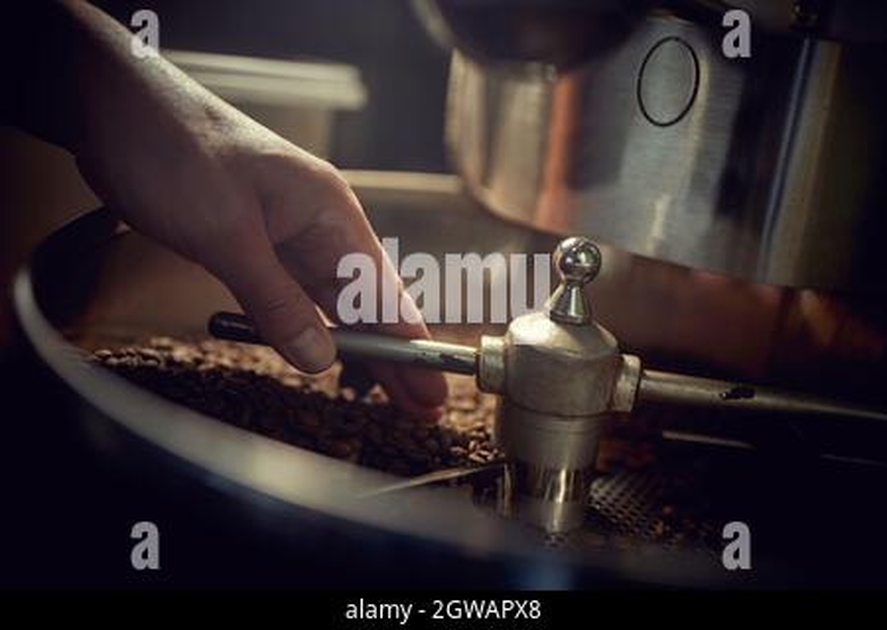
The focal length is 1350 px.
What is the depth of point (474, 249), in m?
0.691
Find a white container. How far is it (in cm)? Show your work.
Pixel: (280, 91)
Edges: (164, 56), (361, 107)
Size in pixels = √((361 - 164)² + (107 - 56)²) = 203 px
Real size ≈ 12.4 cm
Distance from the camera = focal length · real size / size in pixels = 1350 · 12.4 / 203 = 82.5 cm
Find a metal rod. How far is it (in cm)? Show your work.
Pixel: (365, 345)
Edges: (207, 325), (476, 361)
Size in pixels = √((476 - 207)² + (361 - 325)²) = 271 px
Real size ≈ 9.4 cm
Distance from the camera = focal length · real size / size in pixels = 1350 · 9.4 / 271 = 46.8 cm
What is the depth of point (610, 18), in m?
0.562
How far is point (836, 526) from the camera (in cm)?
50.6
